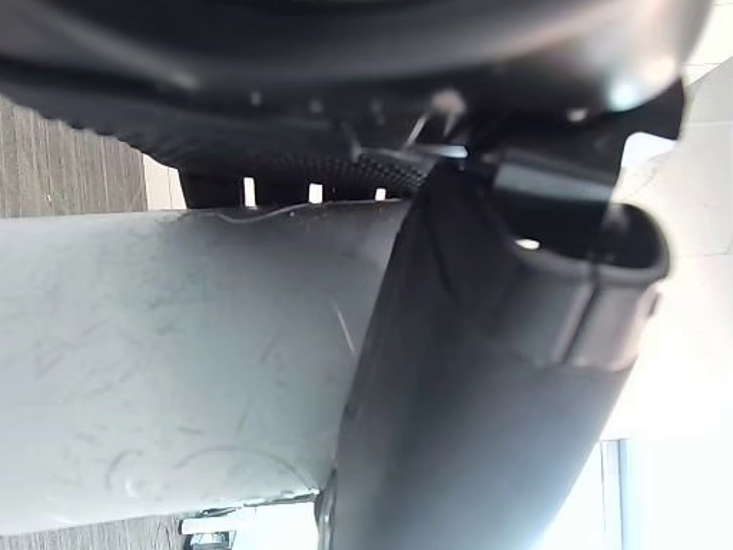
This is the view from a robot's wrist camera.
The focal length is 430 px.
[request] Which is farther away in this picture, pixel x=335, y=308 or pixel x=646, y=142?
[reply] pixel x=335, y=308
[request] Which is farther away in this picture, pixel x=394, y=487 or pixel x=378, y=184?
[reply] pixel x=378, y=184
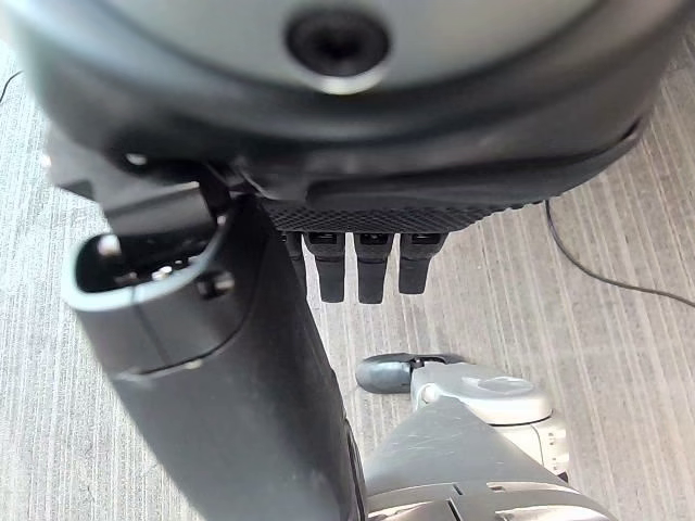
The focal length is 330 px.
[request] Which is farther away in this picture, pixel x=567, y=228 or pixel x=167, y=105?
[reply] pixel x=567, y=228
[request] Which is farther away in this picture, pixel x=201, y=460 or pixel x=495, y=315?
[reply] pixel x=495, y=315
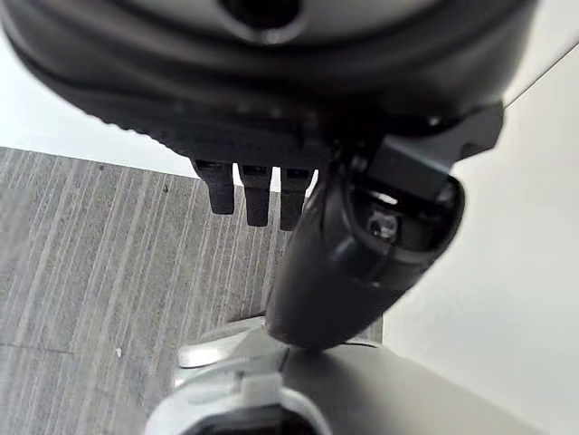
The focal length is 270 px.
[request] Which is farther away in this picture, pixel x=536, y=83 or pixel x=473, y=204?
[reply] pixel x=473, y=204
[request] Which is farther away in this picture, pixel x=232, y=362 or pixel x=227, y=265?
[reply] pixel x=227, y=265
